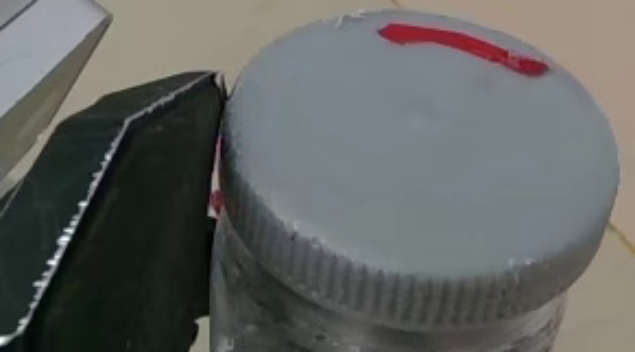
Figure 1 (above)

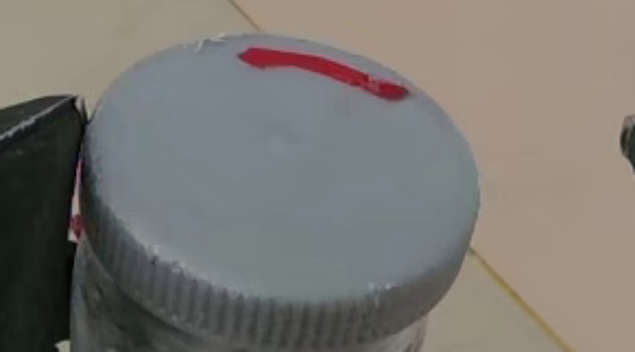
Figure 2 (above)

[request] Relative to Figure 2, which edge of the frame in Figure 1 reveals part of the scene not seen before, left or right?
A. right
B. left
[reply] B. left
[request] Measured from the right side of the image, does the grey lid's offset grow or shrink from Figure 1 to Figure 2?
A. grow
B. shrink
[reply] A. grow
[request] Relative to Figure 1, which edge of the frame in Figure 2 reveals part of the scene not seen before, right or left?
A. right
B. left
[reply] A. right
